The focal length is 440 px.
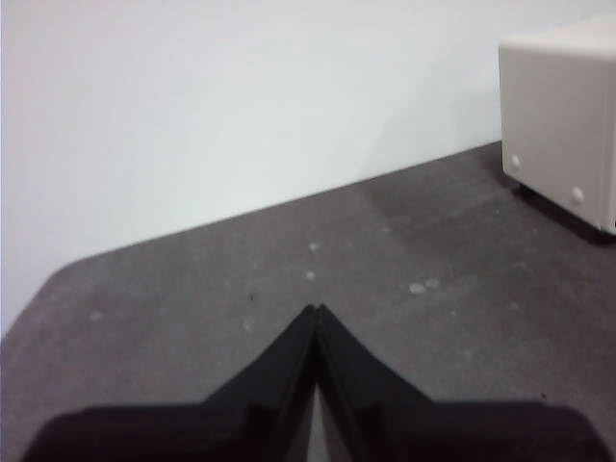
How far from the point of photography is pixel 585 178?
440 mm

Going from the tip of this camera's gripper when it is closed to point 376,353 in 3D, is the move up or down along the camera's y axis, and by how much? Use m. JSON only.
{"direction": "down", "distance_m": 0.083}

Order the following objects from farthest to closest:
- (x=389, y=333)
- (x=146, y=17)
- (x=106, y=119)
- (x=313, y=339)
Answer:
(x=106, y=119) → (x=146, y=17) → (x=389, y=333) → (x=313, y=339)

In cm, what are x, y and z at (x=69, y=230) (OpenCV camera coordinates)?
(-40.4, -0.2, 72.3)

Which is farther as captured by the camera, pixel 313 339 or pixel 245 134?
pixel 245 134

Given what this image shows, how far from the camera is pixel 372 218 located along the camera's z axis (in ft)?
2.10

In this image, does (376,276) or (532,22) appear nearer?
(376,276)

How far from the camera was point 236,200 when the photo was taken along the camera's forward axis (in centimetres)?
75.1

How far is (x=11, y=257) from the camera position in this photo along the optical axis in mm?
724

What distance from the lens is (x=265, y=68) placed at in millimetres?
664

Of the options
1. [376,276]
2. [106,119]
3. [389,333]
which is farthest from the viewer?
[106,119]

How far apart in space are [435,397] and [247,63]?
0.53 m

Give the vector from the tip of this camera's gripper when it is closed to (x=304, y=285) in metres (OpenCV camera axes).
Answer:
(-0.014, 0.035, 0.403)

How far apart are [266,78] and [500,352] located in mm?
507

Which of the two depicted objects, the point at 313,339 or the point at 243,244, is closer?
the point at 313,339

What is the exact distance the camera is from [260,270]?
579 millimetres

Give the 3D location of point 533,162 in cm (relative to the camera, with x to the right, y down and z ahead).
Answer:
(26.2, -8.3, 52.7)

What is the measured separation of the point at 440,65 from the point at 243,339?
0.53 meters

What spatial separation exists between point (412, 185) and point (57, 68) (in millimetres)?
549

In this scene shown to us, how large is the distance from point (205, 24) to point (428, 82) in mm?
358

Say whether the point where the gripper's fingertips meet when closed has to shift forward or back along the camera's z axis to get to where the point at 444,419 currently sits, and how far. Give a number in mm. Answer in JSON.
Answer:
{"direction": "back", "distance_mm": 69}

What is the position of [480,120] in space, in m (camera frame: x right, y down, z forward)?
(0.289, -0.194, 0.767)

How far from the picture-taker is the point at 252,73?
2.180 ft

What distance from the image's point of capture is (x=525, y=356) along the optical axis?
1.185 ft

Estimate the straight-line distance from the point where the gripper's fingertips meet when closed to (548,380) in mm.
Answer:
290

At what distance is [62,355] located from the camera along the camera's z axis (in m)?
0.51

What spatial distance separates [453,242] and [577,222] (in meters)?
0.14
